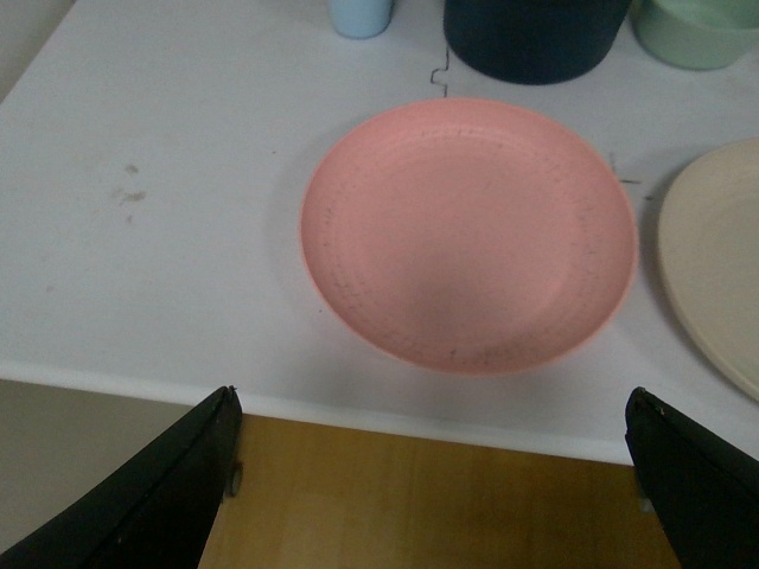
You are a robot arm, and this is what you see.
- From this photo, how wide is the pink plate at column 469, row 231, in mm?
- About 222 millimeters.
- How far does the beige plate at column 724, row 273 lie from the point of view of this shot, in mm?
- Depth: 316 millimeters.
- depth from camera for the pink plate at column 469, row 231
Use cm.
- Its depth is about 34.6 centimeters.
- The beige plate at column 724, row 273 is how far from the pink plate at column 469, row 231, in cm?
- About 17.3 centimeters, straight-line.
